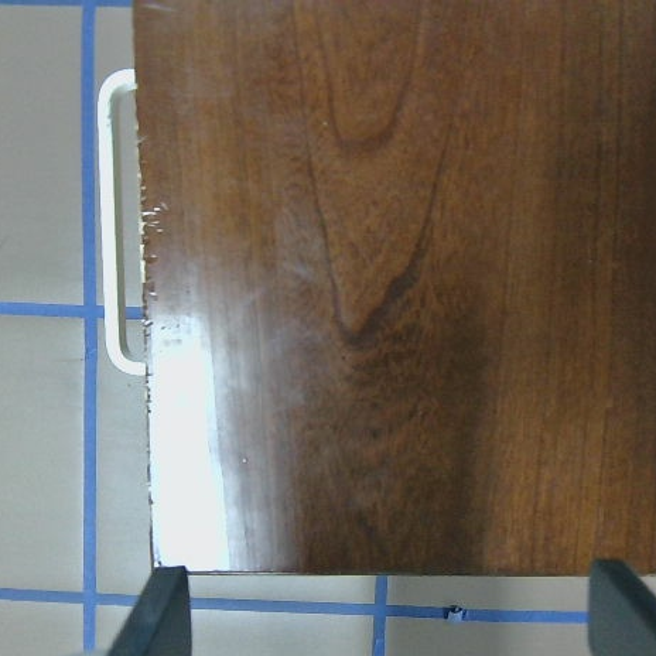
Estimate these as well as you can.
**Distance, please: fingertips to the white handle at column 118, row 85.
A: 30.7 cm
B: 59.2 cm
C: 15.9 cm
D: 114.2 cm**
A

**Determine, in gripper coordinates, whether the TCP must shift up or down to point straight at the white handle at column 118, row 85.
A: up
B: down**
A

